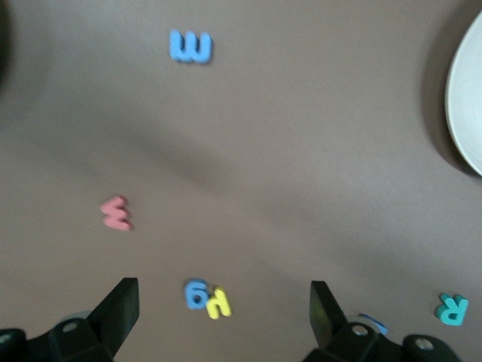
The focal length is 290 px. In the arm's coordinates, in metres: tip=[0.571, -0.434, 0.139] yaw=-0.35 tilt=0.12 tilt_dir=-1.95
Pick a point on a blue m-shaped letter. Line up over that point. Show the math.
Blue m-shaped letter: at (190, 49)
Where the gripper would land: (233, 215)
Offset right in the image ~ -0.034 m
Offset up in the image ~ 0.162 m
Image right, in the arm's axes = (cos(yaw), sin(yaw)) = (cos(-0.35), sin(-0.35)) = (0.939, -0.343)
Image up, in the arm's axes = (-sin(yaw), cos(yaw)) = (0.343, 0.939)
Move = offset right * image right + offset up * image up = -0.034 * (0.939, -0.343) + 0.162 * (0.343, 0.939) = (0.024, 0.164) m
Target = tip + move = (0.571, -0.434) + (0.024, 0.164) = (0.595, -0.270) m
Distance to move = sqrt(0.024**2 + 0.164**2) = 0.166 m
Lined up before the move (within 0.02 m)? 0.166 >= 0.02, so no
